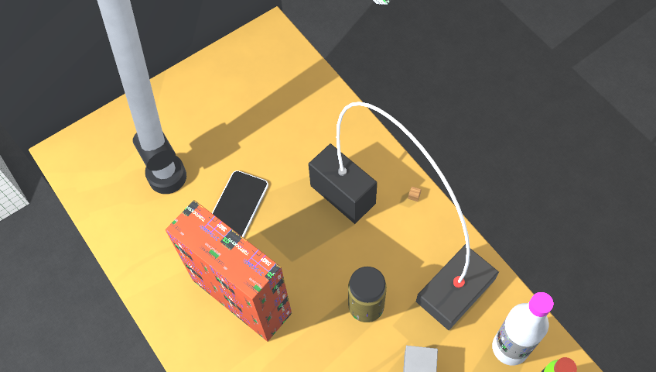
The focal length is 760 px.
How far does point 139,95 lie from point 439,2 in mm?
1670

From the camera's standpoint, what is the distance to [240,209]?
4.481 feet

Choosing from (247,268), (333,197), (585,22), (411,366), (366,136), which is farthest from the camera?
(585,22)

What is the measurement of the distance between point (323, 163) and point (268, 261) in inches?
10.79

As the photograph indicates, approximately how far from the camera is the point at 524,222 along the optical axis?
2.226 metres

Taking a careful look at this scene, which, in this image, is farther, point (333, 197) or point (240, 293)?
point (333, 197)

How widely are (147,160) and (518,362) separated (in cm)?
69.0

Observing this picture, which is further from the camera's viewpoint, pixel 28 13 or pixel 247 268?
pixel 28 13

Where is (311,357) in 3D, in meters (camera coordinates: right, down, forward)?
(-0.027, 0.280, 1.251)

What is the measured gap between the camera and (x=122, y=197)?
139.3 centimetres

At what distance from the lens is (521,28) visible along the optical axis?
2.541 m

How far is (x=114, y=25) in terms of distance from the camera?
1009mm

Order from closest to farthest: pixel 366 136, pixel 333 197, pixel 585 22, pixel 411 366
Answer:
pixel 411 366 < pixel 333 197 < pixel 366 136 < pixel 585 22

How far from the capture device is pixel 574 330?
2078 millimetres

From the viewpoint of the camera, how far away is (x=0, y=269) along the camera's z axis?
220.4 cm

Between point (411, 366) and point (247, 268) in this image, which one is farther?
point (411, 366)

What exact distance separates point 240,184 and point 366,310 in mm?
346

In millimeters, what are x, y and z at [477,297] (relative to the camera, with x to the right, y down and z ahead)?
(248, 184, 1267)

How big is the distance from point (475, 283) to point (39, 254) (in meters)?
1.451

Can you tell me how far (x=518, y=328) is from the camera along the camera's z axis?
3.626 feet

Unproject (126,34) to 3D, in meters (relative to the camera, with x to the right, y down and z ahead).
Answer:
(-0.271, -0.204, 1.029)

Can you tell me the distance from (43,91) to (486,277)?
0.833 metres

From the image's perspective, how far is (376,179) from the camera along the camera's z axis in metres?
1.395
